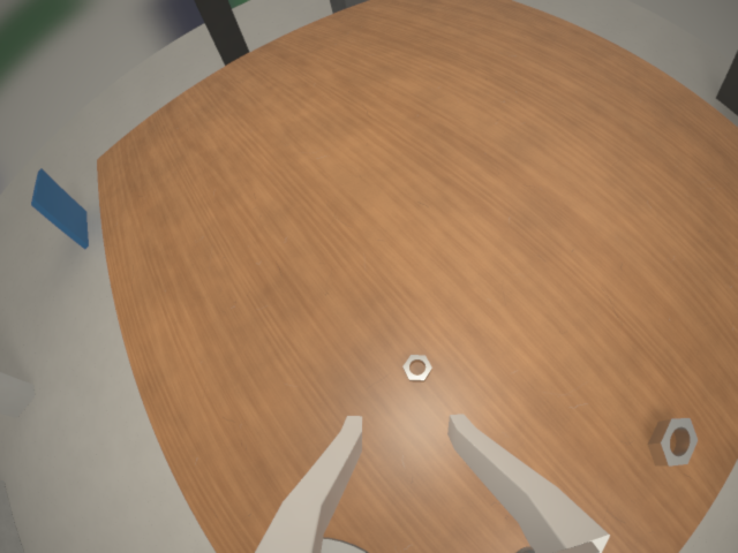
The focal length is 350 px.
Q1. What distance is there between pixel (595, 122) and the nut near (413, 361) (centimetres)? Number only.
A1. 32.6

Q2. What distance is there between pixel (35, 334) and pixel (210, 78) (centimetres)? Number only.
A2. 191.7

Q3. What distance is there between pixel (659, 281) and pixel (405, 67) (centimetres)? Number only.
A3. 37.4

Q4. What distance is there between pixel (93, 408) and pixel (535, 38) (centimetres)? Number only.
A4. 177.8

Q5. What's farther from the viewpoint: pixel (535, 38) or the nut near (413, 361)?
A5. pixel (535, 38)

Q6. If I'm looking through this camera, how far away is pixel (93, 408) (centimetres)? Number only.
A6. 103.9

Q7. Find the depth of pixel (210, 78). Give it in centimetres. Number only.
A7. 47.6

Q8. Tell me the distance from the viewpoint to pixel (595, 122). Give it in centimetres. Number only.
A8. 30.0

